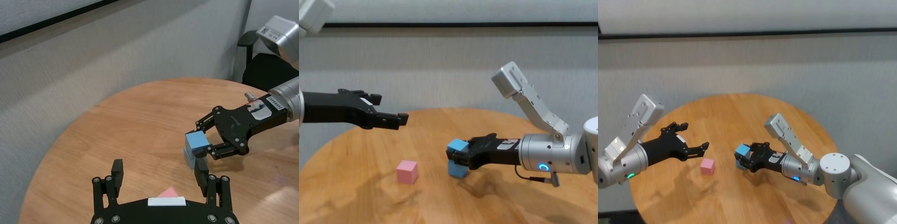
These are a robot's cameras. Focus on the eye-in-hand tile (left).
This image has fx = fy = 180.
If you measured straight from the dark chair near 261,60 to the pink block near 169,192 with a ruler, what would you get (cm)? About 121.2 centimeters.
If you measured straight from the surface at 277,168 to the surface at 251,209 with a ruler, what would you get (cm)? About 9.1 centimeters.
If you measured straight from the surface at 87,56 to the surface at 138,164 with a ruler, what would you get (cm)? About 31.0 centimeters.
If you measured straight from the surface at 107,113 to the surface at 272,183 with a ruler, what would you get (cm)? About 39.5 centimeters.
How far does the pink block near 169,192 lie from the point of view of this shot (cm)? About 27.7 centimeters.
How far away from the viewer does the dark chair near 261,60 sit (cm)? About 115.8 centimeters.
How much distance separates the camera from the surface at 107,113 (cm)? About 50.8 centimeters.
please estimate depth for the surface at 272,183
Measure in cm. About 28.9 centimeters.
